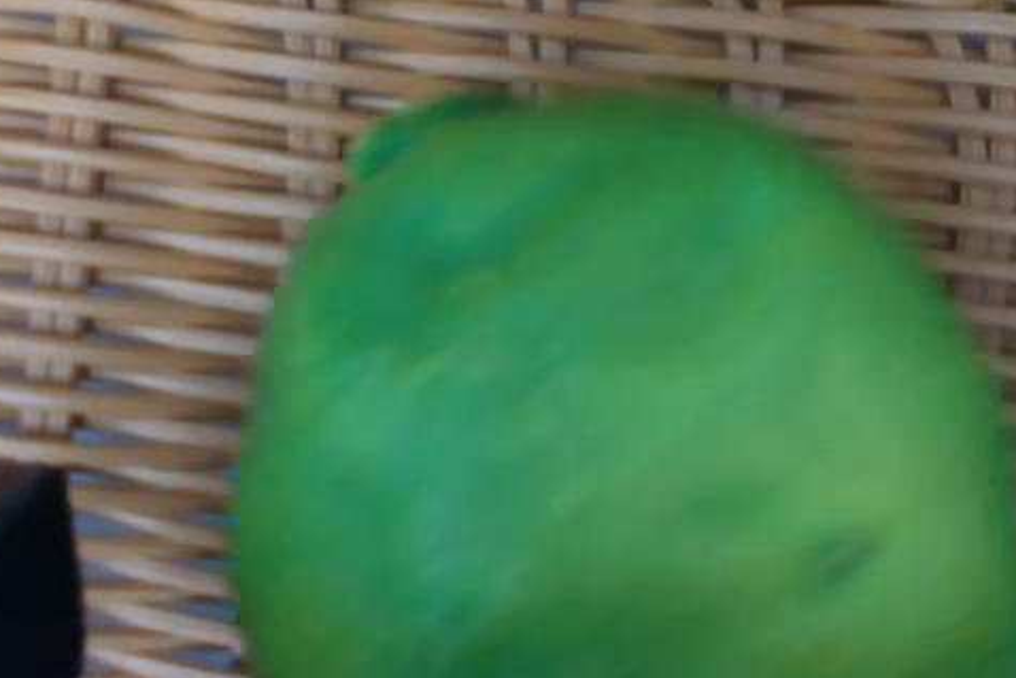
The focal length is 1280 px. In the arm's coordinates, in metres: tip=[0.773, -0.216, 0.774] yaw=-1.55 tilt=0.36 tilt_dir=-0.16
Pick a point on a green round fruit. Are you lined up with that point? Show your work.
Green round fruit: pixel (638, 398)
Where the gripper would land: (559, 522)
Error right in the image: about 0.003 m
Error up in the image: about 0.017 m
Image right, in the arm's axes = (cos(yaw), sin(yaw)) = (cos(-1.55), sin(-1.55)) = (0.021, -1.000)
Image up, in the arm's axes = (-sin(yaw), cos(yaw)) = (1.000, 0.021)
Move = error right * image right + error up * image up = 0.003 * (0.021, -1.000) + 0.017 * (1.000, 0.021) = (0.017, -0.003) m
New position = tip + move = (0.773, -0.216) + (0.017, -0.003) = (0.790, -0.219) m
Distance to move = sqrt(0.017^2 + (-0.003)^2) = 0.017 m
Lined up (within 0.02 m)? 0.017 < 0.02, so yes
